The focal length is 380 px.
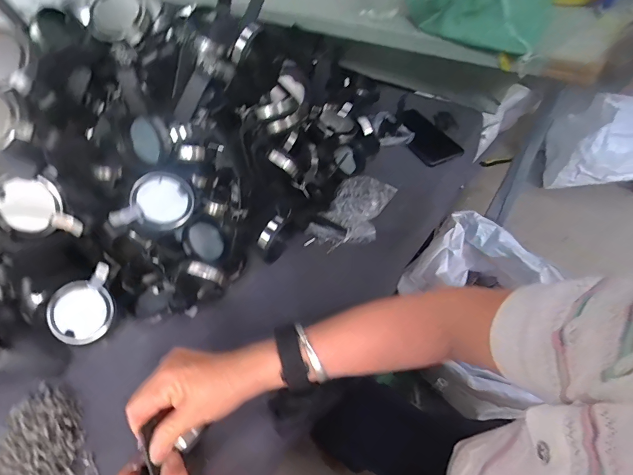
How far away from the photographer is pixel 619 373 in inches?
8.29

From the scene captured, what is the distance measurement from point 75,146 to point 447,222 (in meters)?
0.67

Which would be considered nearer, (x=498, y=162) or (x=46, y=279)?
(x=46, y=279)

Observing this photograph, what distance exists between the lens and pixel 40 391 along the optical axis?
0.44m

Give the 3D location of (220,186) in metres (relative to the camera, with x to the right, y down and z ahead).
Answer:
(-0.144, -0.077, 0.564)

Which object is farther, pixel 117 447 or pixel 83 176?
pixel 83 176

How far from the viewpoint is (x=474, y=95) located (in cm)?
76.3

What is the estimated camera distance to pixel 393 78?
32.94 inches

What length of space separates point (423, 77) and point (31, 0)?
98.2 centimetres

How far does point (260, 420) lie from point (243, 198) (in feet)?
0.97

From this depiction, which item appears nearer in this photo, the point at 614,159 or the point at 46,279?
the point at 46,279

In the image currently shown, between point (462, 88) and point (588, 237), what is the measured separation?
3.198 ft

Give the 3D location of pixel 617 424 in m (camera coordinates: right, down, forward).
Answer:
(0.159, 0.099, 0.199)

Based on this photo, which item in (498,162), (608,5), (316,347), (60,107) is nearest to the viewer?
(316,347)

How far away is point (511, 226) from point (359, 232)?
1097 millimetres

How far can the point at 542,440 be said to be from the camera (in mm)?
237

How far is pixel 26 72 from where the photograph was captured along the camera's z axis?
416 millimetres

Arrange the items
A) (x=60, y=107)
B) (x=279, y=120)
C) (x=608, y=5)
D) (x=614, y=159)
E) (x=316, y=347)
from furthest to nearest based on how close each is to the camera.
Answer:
(x=614, y=159)
(x=608, y=5)
(x=279, y=120)
(x=60, y=107)
(x=316, y=347)

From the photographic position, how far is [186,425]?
0.34m

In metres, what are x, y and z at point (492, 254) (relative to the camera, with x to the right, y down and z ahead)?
(0.364, 0.034, 0.778)

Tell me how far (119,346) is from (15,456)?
144 mm

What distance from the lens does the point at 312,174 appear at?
56.2 cm

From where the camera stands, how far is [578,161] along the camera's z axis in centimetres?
116.7
